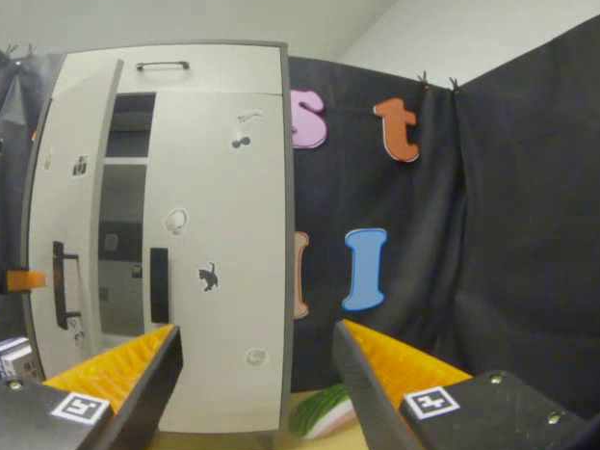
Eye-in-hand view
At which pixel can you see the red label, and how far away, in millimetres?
not in frame

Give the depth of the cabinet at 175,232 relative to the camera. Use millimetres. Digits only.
502

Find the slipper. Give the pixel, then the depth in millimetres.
not visible

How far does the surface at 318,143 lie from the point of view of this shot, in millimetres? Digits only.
973

